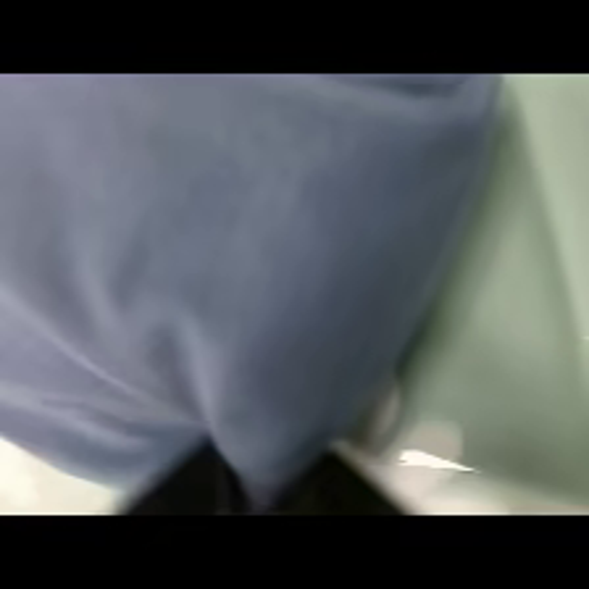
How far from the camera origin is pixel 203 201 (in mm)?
156

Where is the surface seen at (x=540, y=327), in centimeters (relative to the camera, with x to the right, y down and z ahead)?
(5.5, 0.0, 11.6)

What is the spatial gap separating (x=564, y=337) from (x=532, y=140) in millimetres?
38

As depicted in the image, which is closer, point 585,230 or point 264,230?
point 585,230

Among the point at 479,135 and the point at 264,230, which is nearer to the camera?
the point at 479,135

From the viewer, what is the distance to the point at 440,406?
5.57 inches

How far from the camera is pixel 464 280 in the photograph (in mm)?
120

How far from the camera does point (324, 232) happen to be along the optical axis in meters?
0.135

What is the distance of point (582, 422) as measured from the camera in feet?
0.392

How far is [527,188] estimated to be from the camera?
0.104 metres

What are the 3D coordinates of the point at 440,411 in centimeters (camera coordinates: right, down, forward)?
(4.4, 2.0, 14.3)

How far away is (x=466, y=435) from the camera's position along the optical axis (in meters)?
0.141

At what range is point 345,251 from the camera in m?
0.133

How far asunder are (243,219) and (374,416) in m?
0.060

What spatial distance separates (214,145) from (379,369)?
67 mm

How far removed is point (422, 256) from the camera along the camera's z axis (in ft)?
0.406

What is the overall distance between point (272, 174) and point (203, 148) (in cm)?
2.2

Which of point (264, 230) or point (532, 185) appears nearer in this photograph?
point (532, 185)

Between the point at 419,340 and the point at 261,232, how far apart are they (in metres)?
0.045

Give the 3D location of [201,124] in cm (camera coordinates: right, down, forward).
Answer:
(-1.3, -4.9, 14.6)
